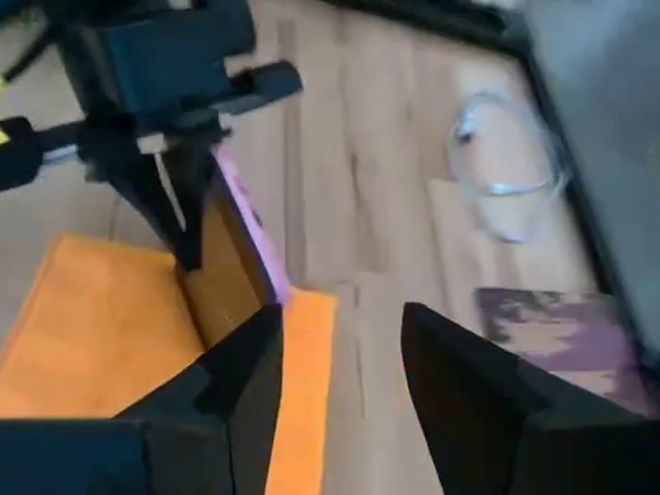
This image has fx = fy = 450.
> need to line up on the orange fabric near <103, 341>, how much each way
I need it in cm.
13.8 centimeters to the left, 9.8 centimeters down.
> Give the along-axis distance from the fingertip plane to the orange fabric near <103, 341>. I need it in cm.
Roughly 14.6 centimeters.
